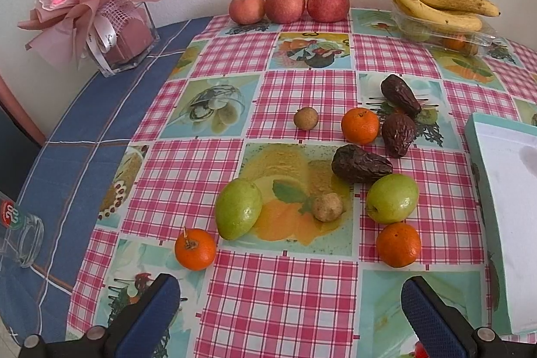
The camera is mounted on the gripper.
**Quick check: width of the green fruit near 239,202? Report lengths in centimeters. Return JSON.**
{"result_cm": 3.8}

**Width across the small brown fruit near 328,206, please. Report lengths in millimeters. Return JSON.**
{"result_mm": 27}

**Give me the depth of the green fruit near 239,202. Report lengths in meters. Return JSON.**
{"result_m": 0.211}

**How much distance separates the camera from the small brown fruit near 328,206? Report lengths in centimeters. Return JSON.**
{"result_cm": 21.4}

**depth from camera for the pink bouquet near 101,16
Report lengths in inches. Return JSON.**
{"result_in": 11.2}

